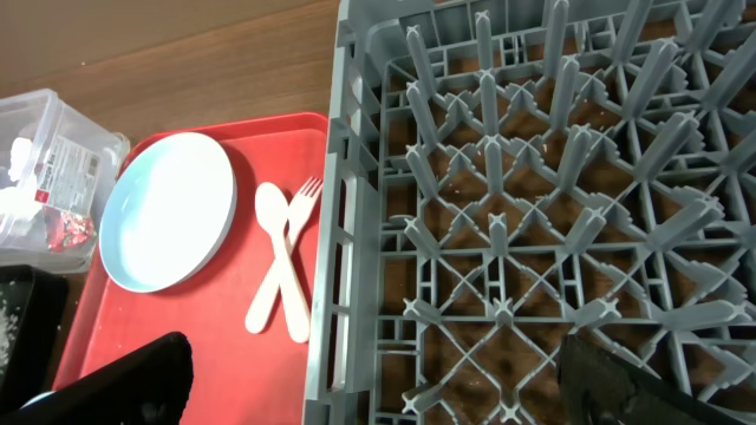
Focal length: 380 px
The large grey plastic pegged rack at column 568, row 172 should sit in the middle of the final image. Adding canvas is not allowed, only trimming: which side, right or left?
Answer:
left
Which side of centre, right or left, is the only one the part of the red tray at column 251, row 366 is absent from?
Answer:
right
